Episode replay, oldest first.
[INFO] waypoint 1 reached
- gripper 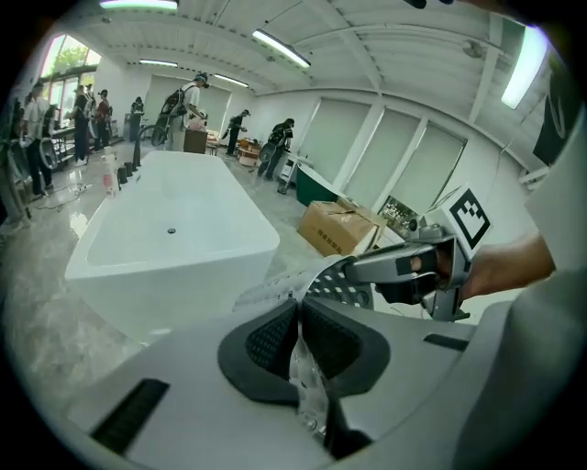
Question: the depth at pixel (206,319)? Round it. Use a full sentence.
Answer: Measured from the camera, pixel (206,319) is 56 centimetres away.

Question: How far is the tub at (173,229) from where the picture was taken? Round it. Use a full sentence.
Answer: Along the camera's viewing axis, the tub at (173,229) is 86 centimetres out.

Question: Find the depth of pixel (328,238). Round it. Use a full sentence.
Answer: Pixel (328,238) appears at a camera distance of 147 centimetres.

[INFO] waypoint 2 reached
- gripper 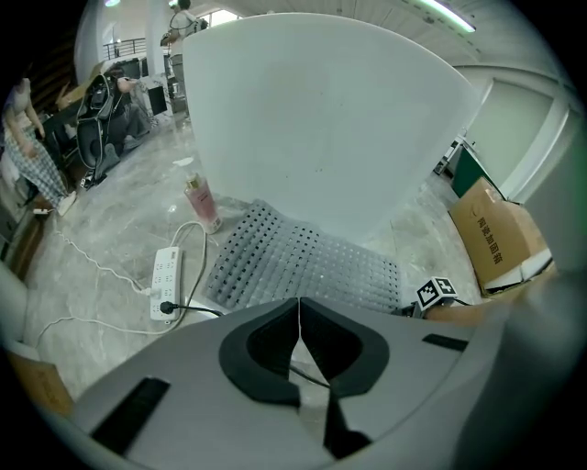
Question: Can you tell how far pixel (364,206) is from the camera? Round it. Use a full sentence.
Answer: In this image, the depth of pixel (364,206) is roughly 39 centimetres.

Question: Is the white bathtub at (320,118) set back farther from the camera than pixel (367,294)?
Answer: nope

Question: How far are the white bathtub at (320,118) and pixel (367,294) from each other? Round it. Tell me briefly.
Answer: Straight-line distance, the white bathtub at (320,118) to pixel (367,294): 50 centimetres.

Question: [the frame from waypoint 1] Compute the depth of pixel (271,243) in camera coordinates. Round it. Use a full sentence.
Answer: In camera coordinates, pixel (271,243) has a depth of 51 centimetres.

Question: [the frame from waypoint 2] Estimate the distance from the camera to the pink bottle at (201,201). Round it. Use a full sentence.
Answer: The camera depth at the pink bottle at (201,201) is 33 centimetres.

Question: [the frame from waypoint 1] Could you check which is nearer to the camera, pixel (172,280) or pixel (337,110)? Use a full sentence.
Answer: Checking pixel (172,280) against pixel (337,110), the one with less depth is pixel (172,280).

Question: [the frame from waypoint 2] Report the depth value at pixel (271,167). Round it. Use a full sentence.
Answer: Relative to the camera, pixel (271,167) sits at a depth of 38 centimetres.

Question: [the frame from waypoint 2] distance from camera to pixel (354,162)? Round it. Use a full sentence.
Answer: Relative to the camera, pixel (354,162) sits at a depth of 30 centimetres.

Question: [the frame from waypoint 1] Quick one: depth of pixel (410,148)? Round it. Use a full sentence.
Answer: Pixel (410,148) has a depth from the camera of 180 centimetres.

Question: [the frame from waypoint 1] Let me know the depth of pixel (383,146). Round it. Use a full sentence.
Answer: Seen from the camera, pixel (383,146) lies at a depth of 212 centimetres.

